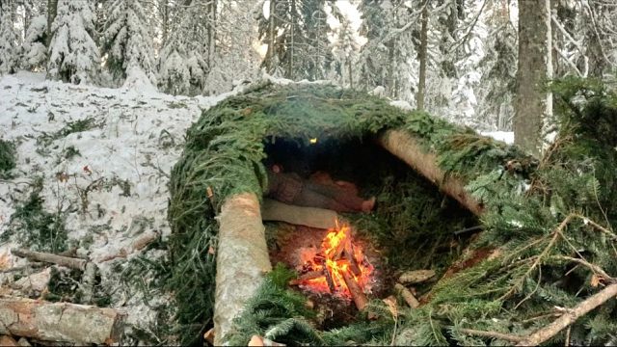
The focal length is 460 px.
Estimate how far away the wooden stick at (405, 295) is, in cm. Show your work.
Endpoints: (396, 282), (417, 307)
True span: about 31.2 cm
Span in pixels = sqrt((417 - 396)^2 + (307 - 282)^2) = 33 px
Distance = focal length * true span / span in pixels = 460 * 31.2 / 33 = 434.9 cm
